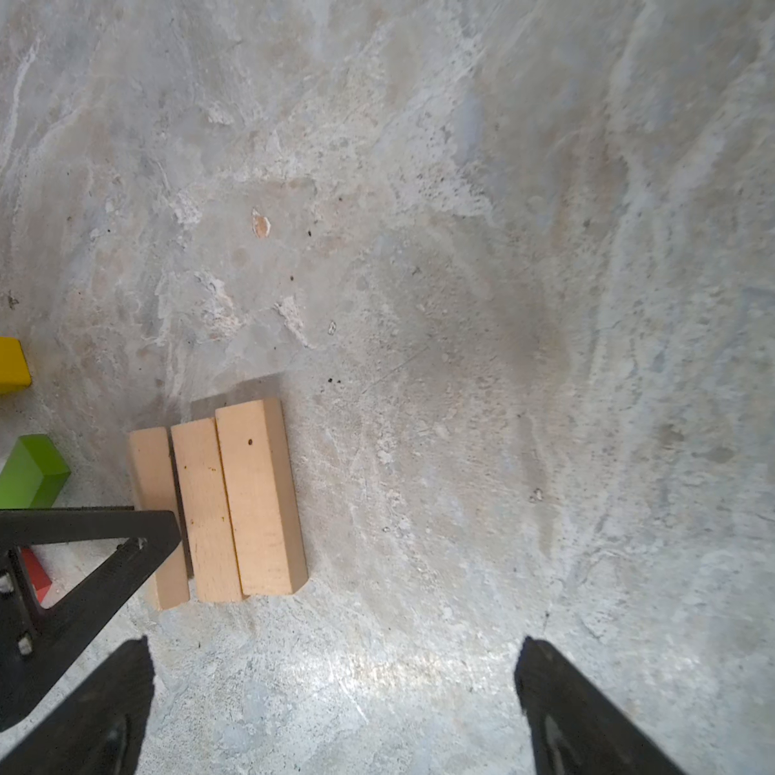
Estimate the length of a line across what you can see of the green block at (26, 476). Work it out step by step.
Actual size ≈ 3.4 cm
Edges: (5, 466), (59, 493)
Apparent size = sqrt((59 - 5)^2 + (493 - 466)^2) = 60 px
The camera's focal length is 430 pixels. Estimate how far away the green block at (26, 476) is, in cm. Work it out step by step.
Distance from the camera = focal length * actual size / apparent size = 430 * 3.4 / 60 = 24.4 cm
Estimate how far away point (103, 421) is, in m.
0.234
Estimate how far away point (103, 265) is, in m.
0.227
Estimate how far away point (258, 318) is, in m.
0.191
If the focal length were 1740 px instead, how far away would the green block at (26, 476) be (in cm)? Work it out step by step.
Distance from the camera = focal length * actual size / apparent size = 1740 * 3.4 / 60 = 98.6 cm
